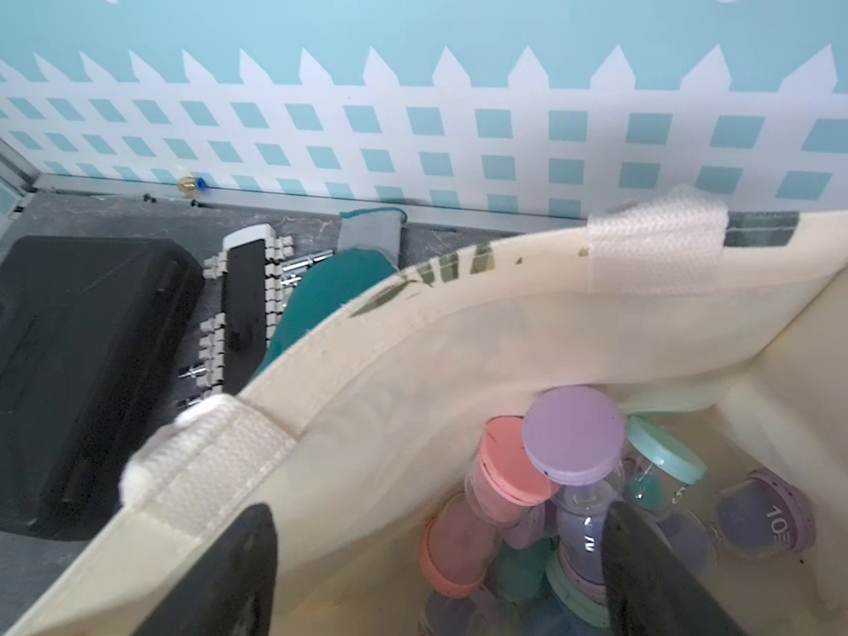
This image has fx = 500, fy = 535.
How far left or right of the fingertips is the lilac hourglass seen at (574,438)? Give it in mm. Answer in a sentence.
With respect to the gripper tips, the lateral displacement of the lilac hourglass seen at (574,438) is 56mm to the right.
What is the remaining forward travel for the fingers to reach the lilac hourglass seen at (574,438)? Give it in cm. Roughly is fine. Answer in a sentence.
Looking down the gripper's axis, the fingertips are behind the lilac hourglass seen at (574,438) by 10cm.
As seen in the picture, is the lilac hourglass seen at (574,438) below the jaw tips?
No.
